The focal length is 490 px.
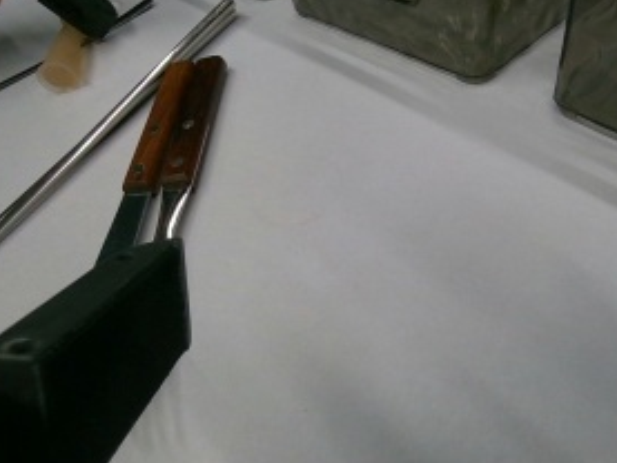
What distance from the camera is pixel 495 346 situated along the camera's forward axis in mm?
139

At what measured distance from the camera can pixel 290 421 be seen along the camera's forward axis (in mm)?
143

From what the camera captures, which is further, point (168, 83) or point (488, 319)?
point (168, 83)

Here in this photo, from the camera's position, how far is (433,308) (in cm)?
15.2

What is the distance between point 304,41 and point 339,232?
147mm

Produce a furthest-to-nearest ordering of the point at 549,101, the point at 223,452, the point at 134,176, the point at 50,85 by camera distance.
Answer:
1. the point at 50,85
2. the point at 134,176
3. the point at 549,101
4. the point at 223,452

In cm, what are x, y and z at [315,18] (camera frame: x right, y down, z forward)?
(0.4, -12.8, 28.8)

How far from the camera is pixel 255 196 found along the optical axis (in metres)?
0.207

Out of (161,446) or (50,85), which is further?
(50,85)

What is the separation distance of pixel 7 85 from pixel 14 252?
163 mm

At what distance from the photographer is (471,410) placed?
0.426ft

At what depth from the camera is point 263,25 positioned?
30.3 centimetres

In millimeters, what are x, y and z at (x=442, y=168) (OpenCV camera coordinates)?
(54, -26, 189)

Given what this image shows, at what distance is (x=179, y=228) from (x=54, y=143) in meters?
0.115

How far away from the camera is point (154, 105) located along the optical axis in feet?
0.829

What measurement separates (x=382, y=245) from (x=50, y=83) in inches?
9.87

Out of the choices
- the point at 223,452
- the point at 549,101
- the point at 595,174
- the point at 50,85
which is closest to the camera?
the point at 223,452

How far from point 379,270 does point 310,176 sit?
5.8 centimetres

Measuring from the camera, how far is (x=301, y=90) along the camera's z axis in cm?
24.8

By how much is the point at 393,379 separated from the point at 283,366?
35 millimetres

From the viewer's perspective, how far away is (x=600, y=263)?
0.145m

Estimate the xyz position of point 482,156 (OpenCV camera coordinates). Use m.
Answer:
(0.070, -0.030, 0.187)

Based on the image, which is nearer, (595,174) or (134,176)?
(595,174)
